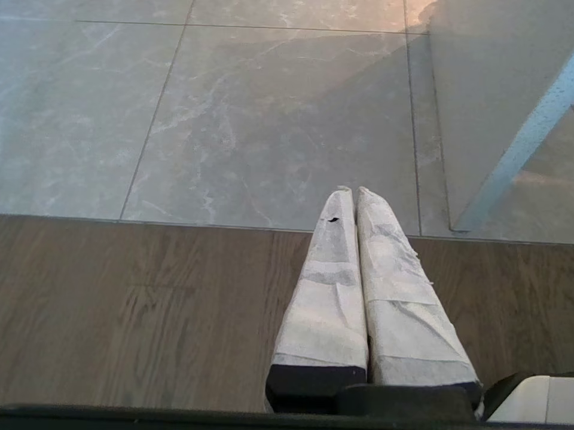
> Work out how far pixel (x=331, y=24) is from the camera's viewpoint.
1.107 metres from the camera.
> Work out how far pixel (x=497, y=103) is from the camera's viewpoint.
0.576 metres from the camera.
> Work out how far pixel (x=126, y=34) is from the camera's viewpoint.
1.126 metres from the camera.
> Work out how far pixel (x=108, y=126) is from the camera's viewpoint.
0.961 metres from the camera.
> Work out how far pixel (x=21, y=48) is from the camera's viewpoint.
1.116 metres from the camera.
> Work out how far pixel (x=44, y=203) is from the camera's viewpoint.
0.865 metres from the camera.
